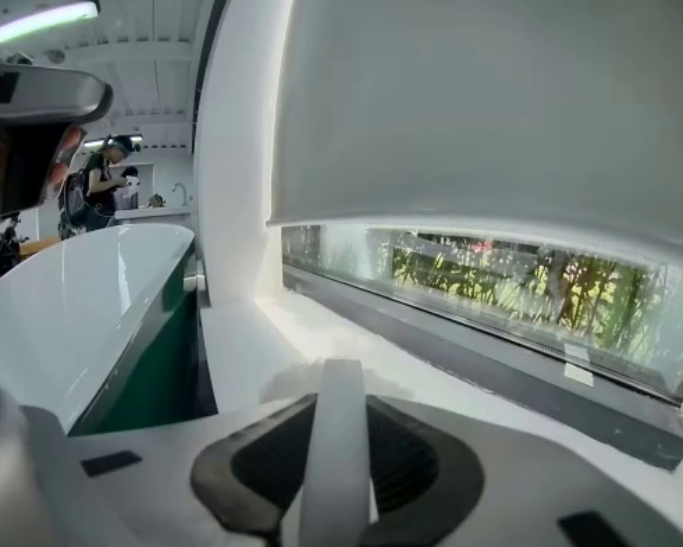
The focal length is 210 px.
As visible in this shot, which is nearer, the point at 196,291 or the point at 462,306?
the point at 462,306

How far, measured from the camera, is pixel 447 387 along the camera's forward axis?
0.220m

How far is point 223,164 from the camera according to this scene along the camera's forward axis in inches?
17.01

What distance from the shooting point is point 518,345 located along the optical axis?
0.756ft

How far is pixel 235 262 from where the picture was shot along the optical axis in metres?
0.498

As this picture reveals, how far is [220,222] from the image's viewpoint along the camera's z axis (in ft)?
1.506

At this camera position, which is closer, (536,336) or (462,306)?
(536,336)

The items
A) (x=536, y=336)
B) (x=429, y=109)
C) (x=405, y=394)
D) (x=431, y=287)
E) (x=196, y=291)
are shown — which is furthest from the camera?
(x=196, y=291)

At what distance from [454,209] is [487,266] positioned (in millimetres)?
272

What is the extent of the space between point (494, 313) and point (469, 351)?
0.501ft

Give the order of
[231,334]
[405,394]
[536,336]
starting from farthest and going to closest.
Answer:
[231,334]
[536,336]
[405,394]

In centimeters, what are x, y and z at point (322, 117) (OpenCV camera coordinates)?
(-3.1, -24.8, 29.7)

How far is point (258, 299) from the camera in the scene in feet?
1.724

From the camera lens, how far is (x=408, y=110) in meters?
0.176

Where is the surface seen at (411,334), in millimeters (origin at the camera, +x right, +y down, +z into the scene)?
(105, 92, 301)

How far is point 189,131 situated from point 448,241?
4742 millimetres

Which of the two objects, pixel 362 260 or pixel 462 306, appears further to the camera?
pixel 362 260

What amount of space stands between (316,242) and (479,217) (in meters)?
0.694

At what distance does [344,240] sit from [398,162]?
0.486 m

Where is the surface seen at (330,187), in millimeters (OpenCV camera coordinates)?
(-16, -124, 295)

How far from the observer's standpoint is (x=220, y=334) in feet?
1.120

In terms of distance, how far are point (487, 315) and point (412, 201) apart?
0.284 metres

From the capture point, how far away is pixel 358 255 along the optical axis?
0.631m
